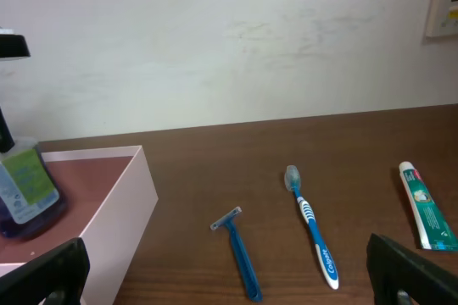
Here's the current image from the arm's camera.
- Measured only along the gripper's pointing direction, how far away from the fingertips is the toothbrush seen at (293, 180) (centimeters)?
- 26.2 cm
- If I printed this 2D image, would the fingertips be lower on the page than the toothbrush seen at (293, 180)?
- Yes
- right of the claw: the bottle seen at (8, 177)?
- No
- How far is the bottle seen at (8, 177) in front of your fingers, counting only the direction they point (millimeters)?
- 195 mm
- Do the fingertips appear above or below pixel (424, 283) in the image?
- Above
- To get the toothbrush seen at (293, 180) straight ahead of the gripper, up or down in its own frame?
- Down
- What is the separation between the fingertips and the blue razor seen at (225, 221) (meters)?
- 0.256 m
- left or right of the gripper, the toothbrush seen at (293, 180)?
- Right
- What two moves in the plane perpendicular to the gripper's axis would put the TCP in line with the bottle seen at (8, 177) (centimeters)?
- 24.1 cm left, then 8.4 cm down
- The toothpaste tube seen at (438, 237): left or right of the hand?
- Right
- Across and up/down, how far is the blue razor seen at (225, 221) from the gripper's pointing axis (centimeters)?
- 0.5 cm right, then 15.2 cm down
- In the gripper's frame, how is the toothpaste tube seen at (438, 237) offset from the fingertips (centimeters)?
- 22.0 cm right, then 12.3 cm down, then 14.4 cm forward
